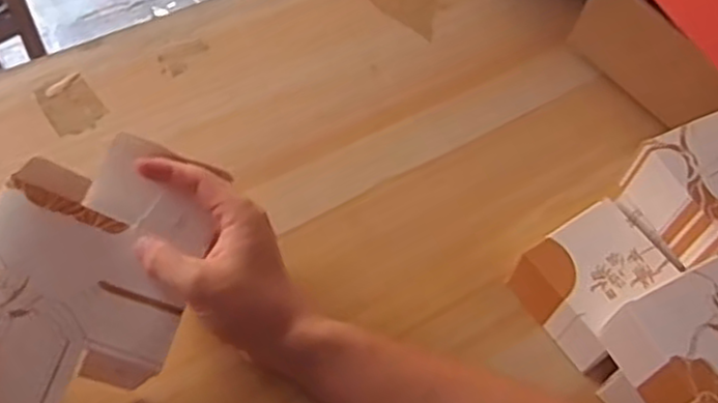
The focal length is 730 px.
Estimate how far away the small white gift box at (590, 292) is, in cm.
51.8
